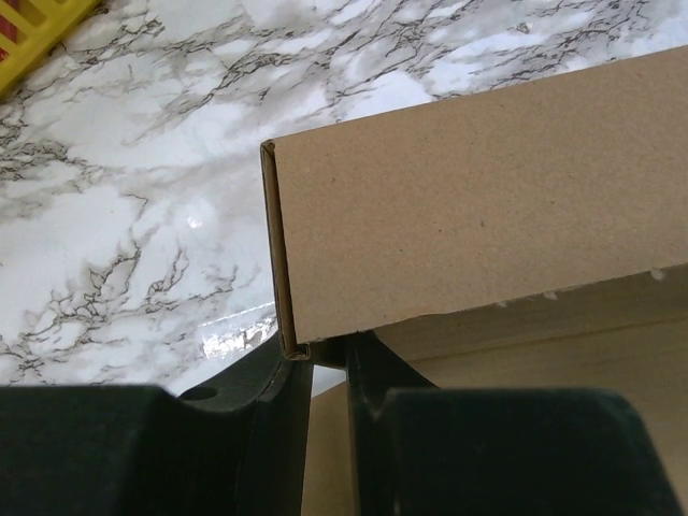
As far as I can tell, the spot at x=380, y=180 is 91 millimeters from the camera.
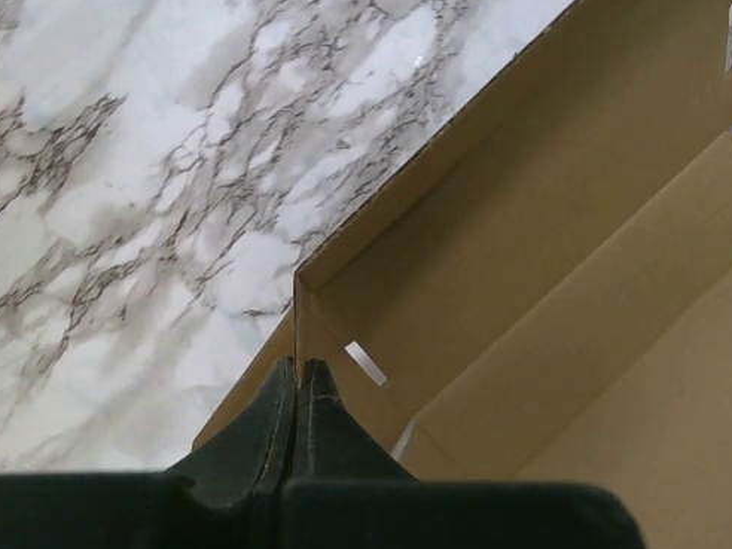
As far as I can tell, the spot at x=508, y=405 is 247 millimeters from the camera.
